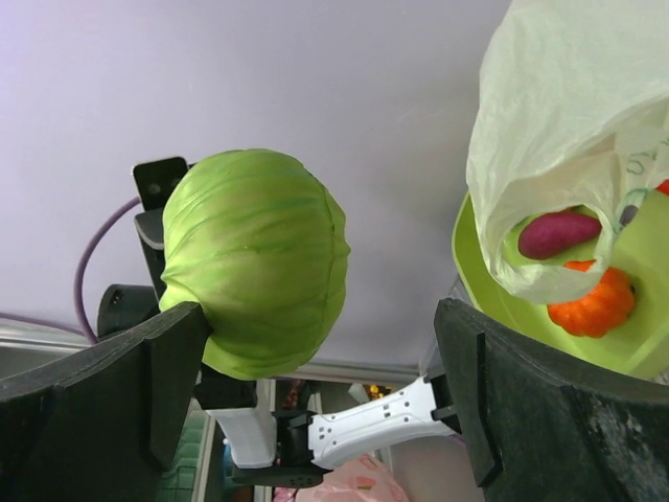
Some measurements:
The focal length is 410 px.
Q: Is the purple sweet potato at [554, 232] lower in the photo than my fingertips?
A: no
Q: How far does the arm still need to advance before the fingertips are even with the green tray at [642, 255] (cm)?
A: about 18.6 cm
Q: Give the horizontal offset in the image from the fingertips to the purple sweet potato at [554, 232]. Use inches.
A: 10.6 in right
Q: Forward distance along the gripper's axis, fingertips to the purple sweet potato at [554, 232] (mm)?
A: about 252 mm
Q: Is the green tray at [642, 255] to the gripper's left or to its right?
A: right
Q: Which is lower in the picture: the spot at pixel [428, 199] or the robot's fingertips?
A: the robot's fingertips
